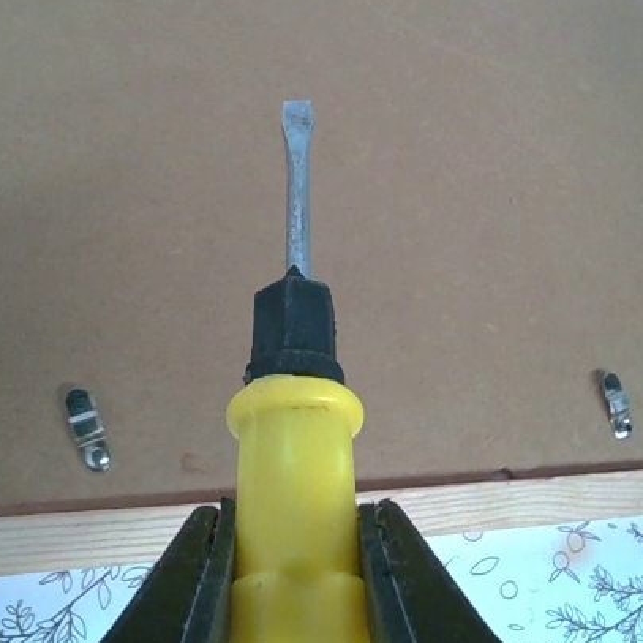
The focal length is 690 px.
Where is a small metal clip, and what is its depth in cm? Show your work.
Position in the image: (81, 409)
Edge pixels: (75, 387), (99, 472)
Span in pixels = √((99 - 75)² + (472 - 387)²) = 88 px
True span ≈ 2.5 cm
Distance from the camera = focal length × true span / span in pixels = 690 × 2.5 / 88 = 19.6 cm
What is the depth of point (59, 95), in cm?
22.0
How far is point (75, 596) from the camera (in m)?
0.19
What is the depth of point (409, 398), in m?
0.23
